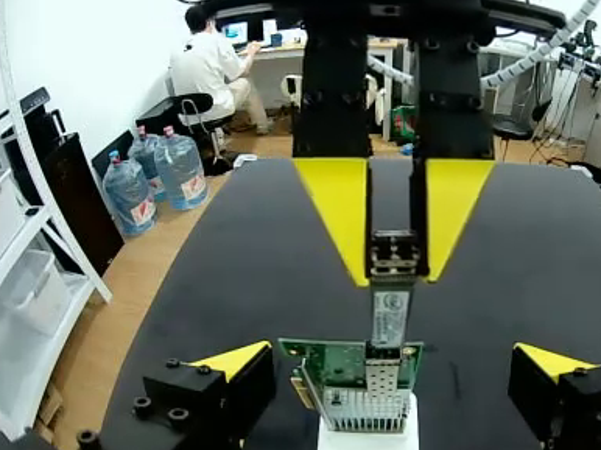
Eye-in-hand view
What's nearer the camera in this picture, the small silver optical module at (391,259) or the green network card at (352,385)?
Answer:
The small silver optical module.
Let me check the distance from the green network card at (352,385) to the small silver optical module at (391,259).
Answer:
93 mm.
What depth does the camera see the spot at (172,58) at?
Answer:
1941 mm.
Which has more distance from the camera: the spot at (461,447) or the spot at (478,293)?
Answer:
The spot at (478,293).
